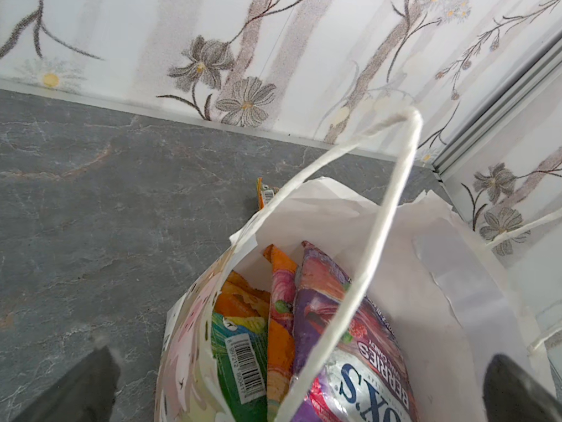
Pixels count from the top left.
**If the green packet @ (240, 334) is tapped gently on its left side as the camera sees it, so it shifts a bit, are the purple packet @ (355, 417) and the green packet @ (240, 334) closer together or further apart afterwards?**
Closer together.

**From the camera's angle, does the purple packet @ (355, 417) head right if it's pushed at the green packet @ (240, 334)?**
No.

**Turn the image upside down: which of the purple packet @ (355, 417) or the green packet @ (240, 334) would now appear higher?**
The purple packet.

